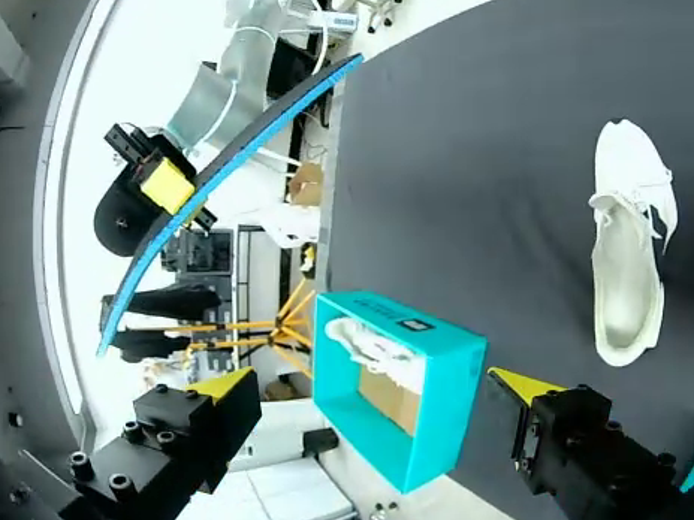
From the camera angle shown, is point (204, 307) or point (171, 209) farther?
point (204, 307)

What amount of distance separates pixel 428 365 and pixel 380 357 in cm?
18.8

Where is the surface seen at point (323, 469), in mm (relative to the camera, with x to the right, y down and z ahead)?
(-293, 2235, 2830)

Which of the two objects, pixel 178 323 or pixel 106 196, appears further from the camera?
pixel 178 323

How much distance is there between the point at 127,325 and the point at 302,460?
2269mm

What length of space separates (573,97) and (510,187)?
182mm

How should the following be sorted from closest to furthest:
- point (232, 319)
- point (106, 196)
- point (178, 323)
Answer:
1. point (106, 196)
2. point (178, 323)
3. point (232, 319)

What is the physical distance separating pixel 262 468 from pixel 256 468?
2.89 inches

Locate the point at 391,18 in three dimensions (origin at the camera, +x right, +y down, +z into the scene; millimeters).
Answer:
(299, -1876, 1914)

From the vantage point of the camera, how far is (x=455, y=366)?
44.3 cm

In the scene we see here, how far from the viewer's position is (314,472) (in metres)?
2.771

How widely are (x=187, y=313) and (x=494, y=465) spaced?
2214 millimetres

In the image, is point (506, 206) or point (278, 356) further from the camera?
point (278, 356)

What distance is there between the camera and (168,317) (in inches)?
79.82

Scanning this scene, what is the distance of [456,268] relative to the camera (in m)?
0.541

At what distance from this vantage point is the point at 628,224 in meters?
0.229

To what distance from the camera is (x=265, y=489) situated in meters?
2.430

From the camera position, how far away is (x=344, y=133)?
89.5 centimetres

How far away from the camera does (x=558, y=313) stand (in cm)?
37.0

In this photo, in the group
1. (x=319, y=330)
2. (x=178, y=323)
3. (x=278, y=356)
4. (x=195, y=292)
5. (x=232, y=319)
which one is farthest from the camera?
(x=278, y=356)

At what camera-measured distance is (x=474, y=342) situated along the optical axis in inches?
18.34

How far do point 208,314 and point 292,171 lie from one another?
65.91 inches

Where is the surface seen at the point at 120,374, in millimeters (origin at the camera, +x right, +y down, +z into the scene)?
(-2414, 1198, 2540)
